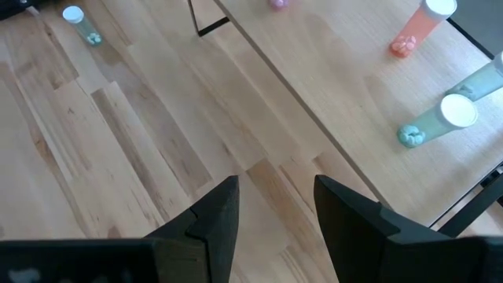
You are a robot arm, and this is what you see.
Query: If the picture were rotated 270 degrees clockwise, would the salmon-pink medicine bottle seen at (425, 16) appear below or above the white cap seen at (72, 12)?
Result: above
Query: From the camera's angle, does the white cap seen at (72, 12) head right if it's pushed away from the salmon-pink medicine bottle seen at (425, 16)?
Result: no
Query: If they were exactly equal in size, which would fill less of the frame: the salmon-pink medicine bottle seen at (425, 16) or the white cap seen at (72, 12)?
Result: the white cap
